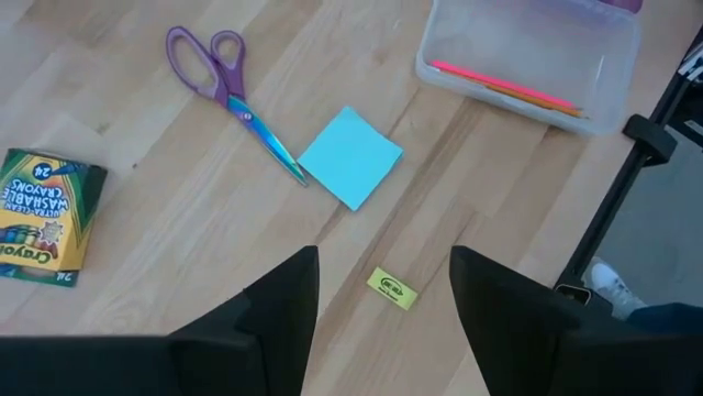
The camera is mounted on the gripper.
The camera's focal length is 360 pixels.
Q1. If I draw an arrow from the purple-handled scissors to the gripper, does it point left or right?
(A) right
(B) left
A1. A

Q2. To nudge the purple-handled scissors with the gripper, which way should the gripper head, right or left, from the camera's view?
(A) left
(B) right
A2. A

